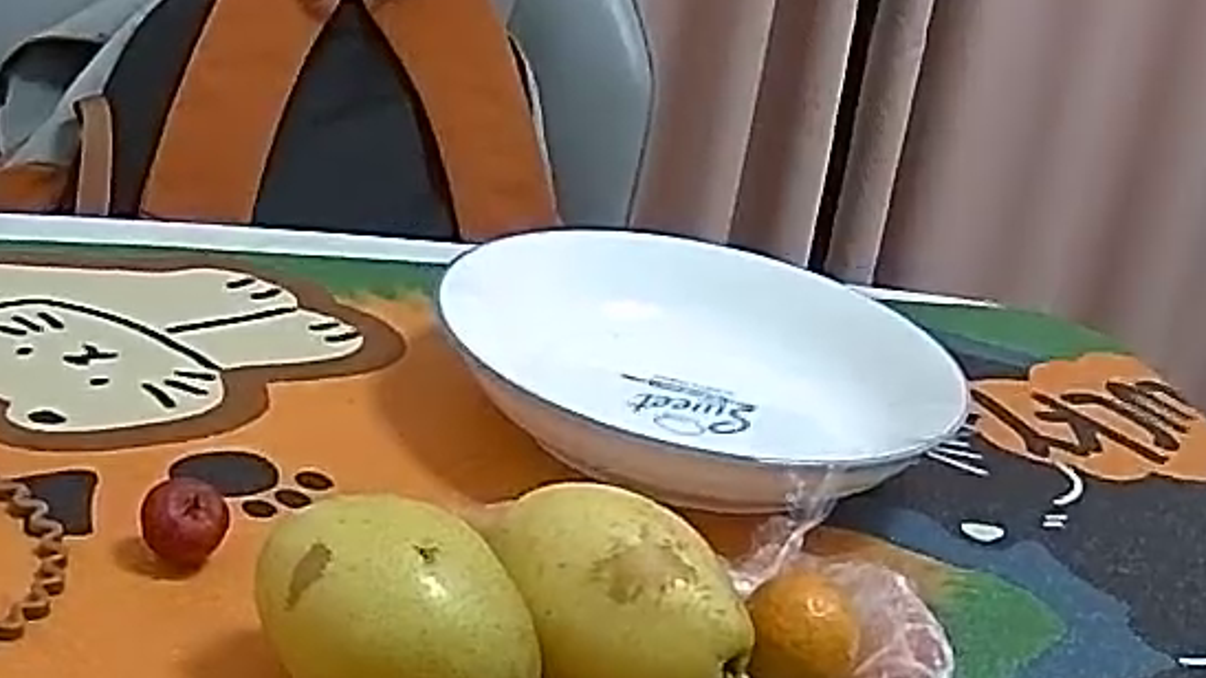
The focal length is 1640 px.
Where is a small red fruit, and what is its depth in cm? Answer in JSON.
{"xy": [183, 520], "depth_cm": 49.0}
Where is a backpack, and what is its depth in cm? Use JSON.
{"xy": [256, 93], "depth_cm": 98.4}
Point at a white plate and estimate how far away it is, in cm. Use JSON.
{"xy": [720, 381], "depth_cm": 65.9}
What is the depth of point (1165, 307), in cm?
212.0
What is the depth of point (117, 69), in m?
1.00
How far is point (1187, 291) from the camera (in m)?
2.11
